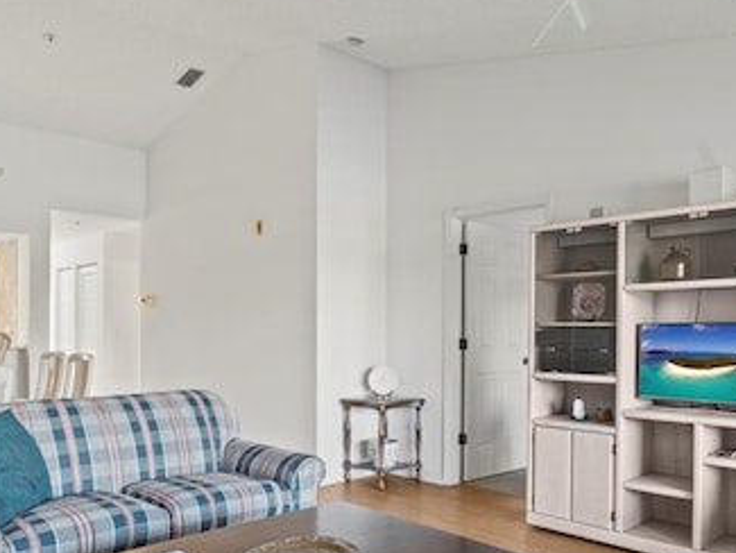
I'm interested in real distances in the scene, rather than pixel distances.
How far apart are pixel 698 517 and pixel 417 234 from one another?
9.90 ft

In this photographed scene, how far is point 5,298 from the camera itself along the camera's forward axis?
705 cm

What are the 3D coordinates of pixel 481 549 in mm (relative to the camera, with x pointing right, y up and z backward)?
(386, -930, -2189)

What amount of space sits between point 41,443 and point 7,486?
0.37 metres

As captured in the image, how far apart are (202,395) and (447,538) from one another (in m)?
1.86

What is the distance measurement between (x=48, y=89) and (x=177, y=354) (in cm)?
263

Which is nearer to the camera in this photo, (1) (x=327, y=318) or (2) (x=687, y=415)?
(2) (x=687, y=415)

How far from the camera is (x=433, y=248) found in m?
5.38

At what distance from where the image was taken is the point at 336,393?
5.23 metres

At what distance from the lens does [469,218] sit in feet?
17.5

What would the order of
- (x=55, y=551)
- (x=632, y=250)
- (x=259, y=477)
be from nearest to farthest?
(x=55, y=551) < (x=259, y=477) < (x=632, y=250)

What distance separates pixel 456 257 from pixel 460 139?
2.96 ft

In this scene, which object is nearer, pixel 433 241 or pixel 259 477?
pixel 259 477

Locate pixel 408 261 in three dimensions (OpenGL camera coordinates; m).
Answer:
(0.34, 0.10, -5.55)

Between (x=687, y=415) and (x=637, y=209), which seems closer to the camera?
(x=687, y=415)

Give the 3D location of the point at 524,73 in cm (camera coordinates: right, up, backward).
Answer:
(112, 142, -489)

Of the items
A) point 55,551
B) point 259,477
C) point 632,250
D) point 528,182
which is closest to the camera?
point 55,551

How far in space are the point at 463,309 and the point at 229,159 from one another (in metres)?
2.57

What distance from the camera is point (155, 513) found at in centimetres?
274

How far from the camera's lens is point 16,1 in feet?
16.1

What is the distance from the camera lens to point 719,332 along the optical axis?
11.1 ft

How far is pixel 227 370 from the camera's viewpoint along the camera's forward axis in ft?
19.7

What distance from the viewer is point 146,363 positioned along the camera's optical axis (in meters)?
7.37
